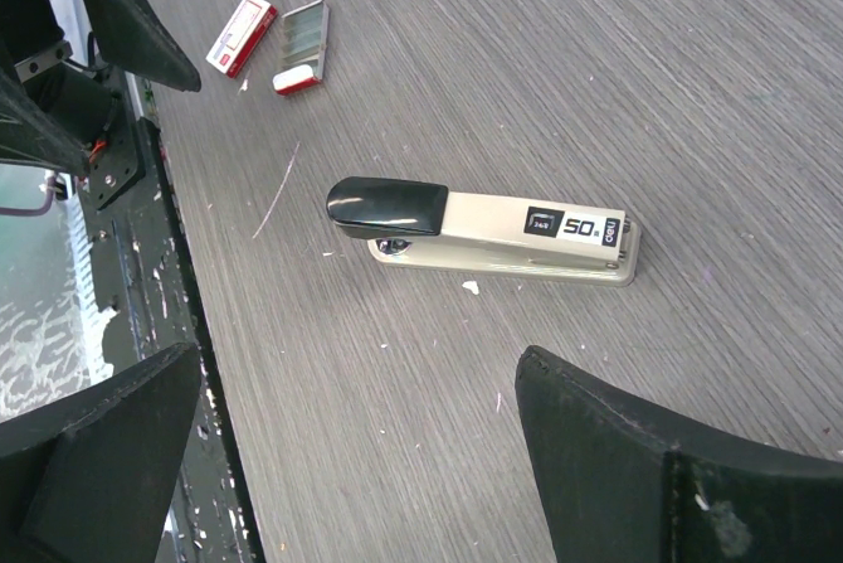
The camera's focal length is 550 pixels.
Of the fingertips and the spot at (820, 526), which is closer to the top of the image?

The fingertips are closer to the top edge than the spot at (820, 526).

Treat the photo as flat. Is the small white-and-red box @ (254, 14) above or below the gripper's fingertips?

The small white-and-red box @ (254, 14) appears above the gripper's fingertips in the photo.

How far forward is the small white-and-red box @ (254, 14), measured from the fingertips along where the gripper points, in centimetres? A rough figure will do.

Along where the gripper points, the separation between its tips and the small white-and-red box @ (254, 14) is 39 centimetres.

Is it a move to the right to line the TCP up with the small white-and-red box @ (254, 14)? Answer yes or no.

no

